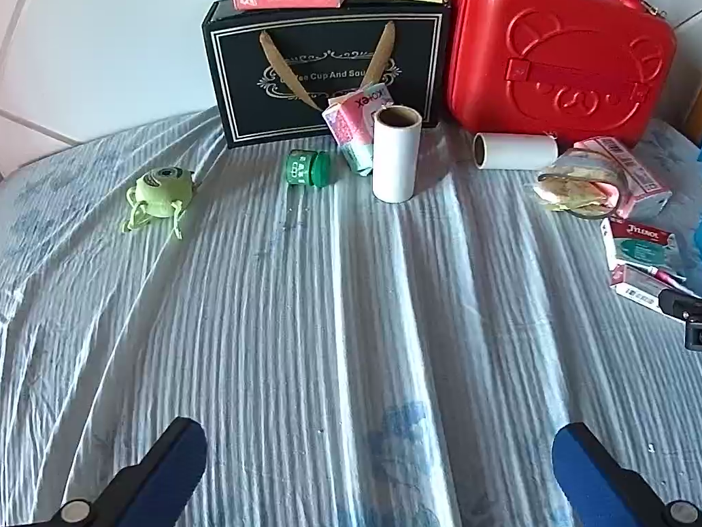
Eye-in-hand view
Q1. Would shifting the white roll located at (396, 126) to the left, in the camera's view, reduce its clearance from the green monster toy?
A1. Yes

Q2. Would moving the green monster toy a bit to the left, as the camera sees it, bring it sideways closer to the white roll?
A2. No

